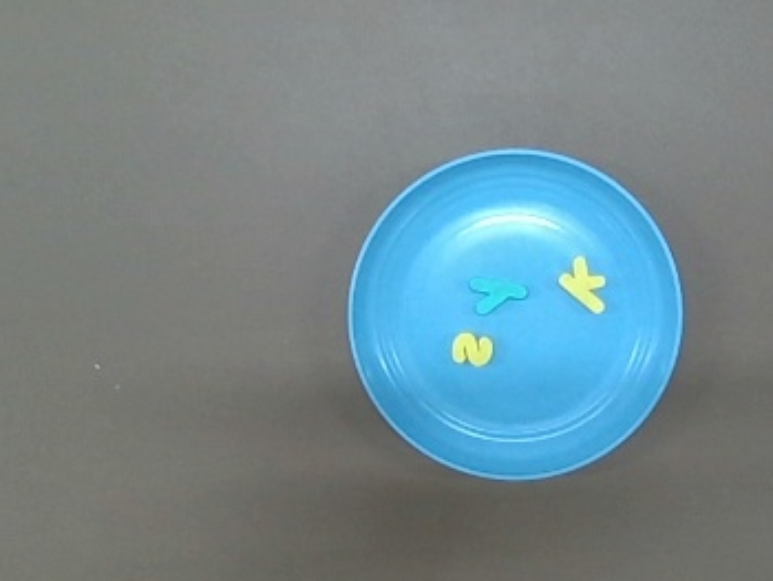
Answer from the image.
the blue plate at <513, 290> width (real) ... 0.196 metres.
